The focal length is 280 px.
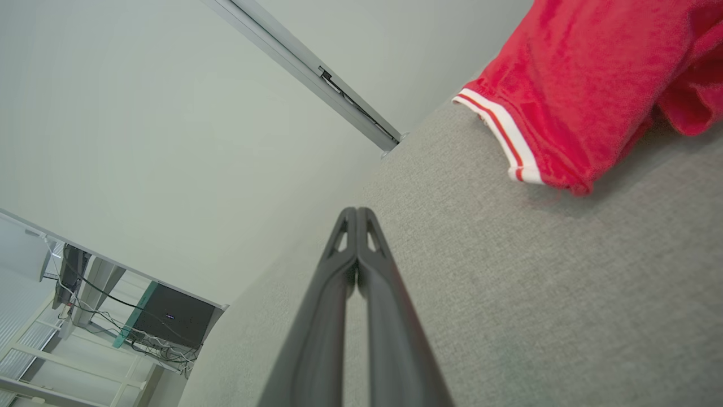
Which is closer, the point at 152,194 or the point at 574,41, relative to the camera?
the point at 574,41

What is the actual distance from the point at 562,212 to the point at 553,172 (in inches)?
1.31

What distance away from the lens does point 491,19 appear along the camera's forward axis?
551mm

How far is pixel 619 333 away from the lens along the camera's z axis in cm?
11.9

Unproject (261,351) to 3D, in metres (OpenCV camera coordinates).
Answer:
(-0.130, 0.201, 0.360)

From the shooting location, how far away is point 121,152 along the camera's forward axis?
75.6cm

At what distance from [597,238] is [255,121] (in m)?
0.708

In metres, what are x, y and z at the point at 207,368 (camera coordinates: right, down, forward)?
(-0.293, 0.324, 0.517)

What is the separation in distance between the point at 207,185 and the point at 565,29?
0.870 metres

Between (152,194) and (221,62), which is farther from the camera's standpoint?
(152,194)

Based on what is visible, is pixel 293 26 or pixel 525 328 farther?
pixel 293 26

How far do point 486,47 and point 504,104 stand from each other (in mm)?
491

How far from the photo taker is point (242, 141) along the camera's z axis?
72.4cm

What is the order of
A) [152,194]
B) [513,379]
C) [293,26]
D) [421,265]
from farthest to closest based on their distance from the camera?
[152,194]
[293,26]
[421,265]
[513,379]

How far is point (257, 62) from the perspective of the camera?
2.005 ft

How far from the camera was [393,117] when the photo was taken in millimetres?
682

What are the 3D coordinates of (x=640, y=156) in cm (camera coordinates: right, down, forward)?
(15.9, -2.4, 15.0)

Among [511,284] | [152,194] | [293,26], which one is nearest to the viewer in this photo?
[511,284]

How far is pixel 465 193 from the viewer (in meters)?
0.236

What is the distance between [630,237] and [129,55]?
88.3 cm

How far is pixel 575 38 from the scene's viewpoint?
0.154 meters

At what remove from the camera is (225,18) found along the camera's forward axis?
1.832 feet

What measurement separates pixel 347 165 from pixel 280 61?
29.9 centimetres
